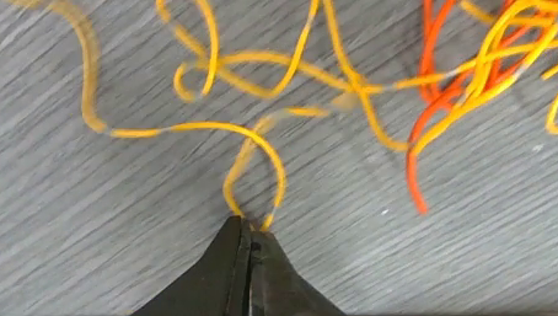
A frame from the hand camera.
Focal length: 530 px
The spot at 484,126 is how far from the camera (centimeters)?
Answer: Roughly 14.2 cm from the viewpoint.
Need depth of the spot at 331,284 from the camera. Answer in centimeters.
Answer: 15.6 cm.
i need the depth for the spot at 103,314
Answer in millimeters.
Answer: 161 mm from the camera.
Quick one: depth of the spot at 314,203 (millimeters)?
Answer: I'd estimate 149 mm.
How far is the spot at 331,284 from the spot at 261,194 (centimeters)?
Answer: approx 3.5 cm
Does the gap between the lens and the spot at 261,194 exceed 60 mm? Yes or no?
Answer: yes
